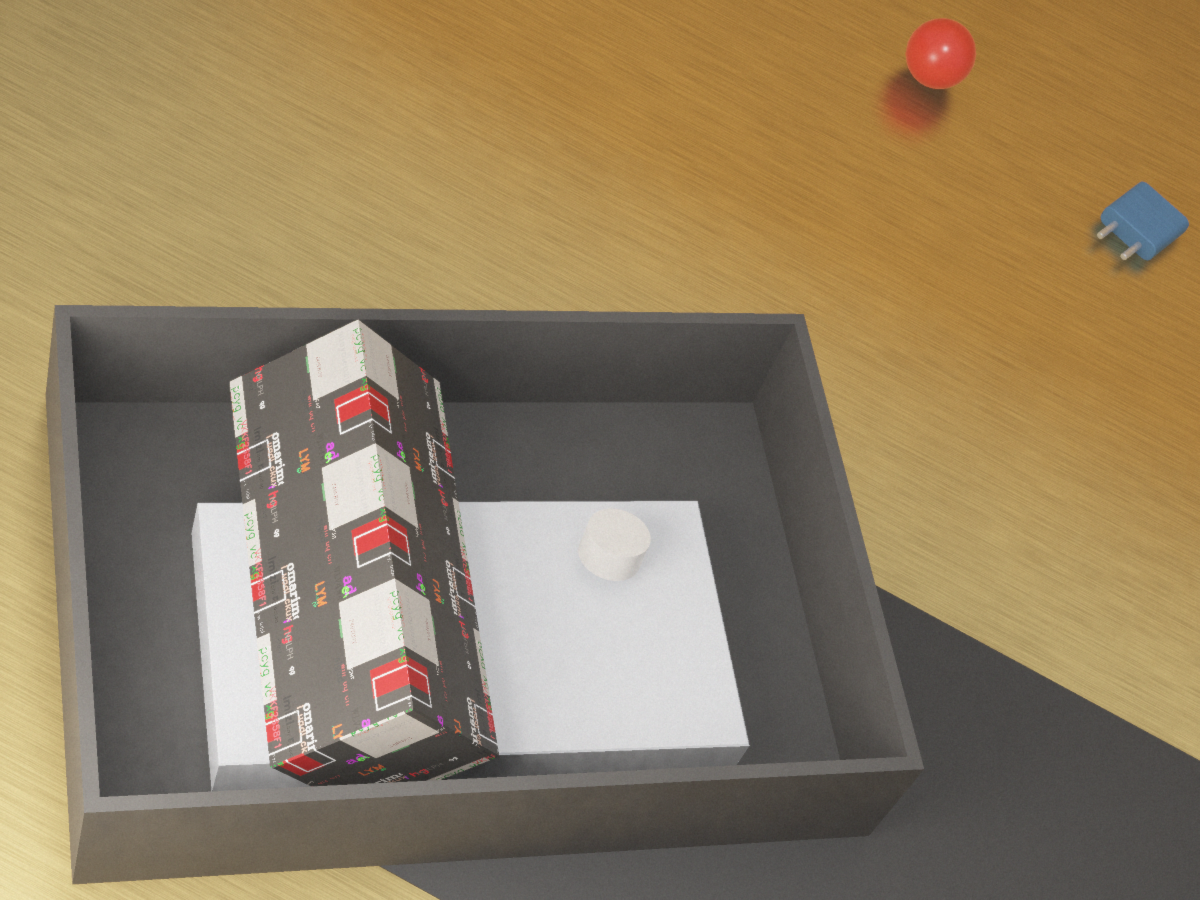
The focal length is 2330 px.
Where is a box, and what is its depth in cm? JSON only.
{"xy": [359, 567], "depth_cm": 103.5}
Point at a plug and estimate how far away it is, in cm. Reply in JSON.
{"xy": [1143, 221], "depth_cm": 139.9}
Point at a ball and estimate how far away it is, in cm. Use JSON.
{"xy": [940, 53], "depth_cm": 140.5}
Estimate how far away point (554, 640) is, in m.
1.112
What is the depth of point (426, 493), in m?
1.087
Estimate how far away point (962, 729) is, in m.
1.182
